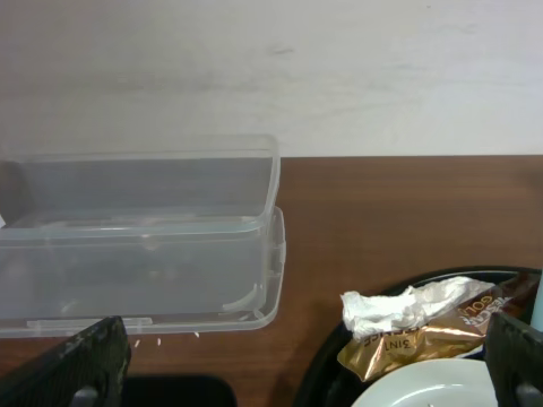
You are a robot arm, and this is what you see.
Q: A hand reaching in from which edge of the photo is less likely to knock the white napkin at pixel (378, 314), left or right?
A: left
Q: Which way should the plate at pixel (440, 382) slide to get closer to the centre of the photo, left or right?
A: left
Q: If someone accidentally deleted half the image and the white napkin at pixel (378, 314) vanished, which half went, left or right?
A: right
